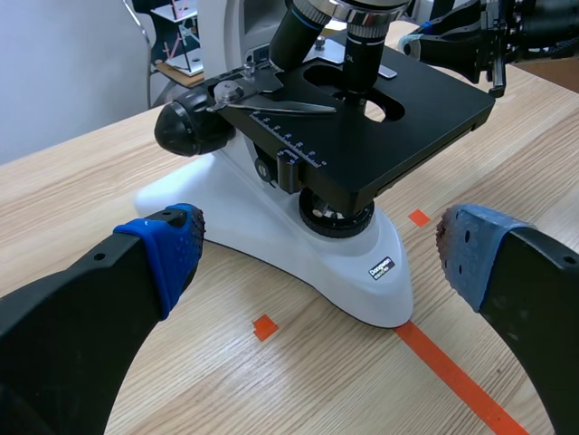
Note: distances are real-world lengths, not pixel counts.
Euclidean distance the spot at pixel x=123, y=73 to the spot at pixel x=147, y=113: 37 inches
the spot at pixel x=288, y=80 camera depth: 9 inches
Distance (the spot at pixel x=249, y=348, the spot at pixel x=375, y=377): 4 inches
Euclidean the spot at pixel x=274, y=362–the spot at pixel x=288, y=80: 9 inches
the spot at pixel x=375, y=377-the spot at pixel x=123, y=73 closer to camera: the spot at pixel x=375, y=377
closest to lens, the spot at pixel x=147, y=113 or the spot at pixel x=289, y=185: the spot at pixel x=289, y=185
